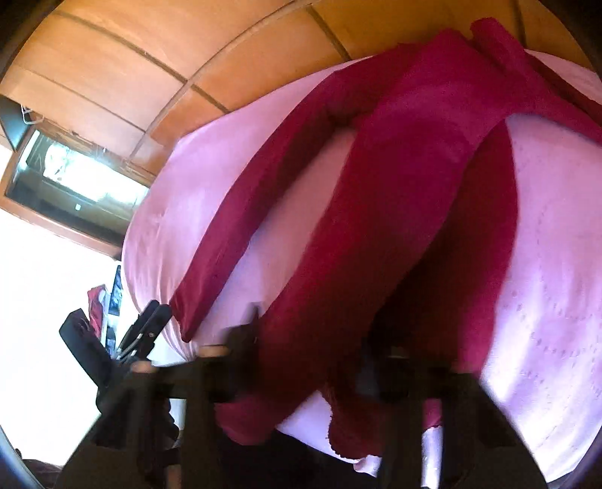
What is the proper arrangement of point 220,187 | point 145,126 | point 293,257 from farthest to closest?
1. point 145,126
2. point 220,187
3. point 293,257

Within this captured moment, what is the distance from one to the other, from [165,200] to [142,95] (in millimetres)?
394

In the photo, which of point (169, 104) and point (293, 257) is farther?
point (169, 104)

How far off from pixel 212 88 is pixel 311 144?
460mm

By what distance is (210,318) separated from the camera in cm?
25.0

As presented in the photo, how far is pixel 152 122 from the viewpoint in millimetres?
627

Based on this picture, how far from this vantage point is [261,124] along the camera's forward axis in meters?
0.377

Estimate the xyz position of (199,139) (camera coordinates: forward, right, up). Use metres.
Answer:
(0.584, -0.300, 0.335)

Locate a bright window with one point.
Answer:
[83,181]

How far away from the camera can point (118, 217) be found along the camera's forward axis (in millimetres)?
2332

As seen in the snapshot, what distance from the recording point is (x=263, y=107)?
410 millimetres

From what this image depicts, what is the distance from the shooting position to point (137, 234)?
1.876 ft

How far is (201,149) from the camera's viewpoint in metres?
0.529

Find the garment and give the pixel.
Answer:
(395, 196)

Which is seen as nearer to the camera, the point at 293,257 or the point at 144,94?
the point at 293,257

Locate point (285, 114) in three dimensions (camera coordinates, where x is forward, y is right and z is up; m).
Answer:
(0.345, -0.026, 0.235)

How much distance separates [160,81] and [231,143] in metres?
0.380

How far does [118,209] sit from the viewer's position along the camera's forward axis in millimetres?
2343

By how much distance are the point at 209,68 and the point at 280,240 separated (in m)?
0.518
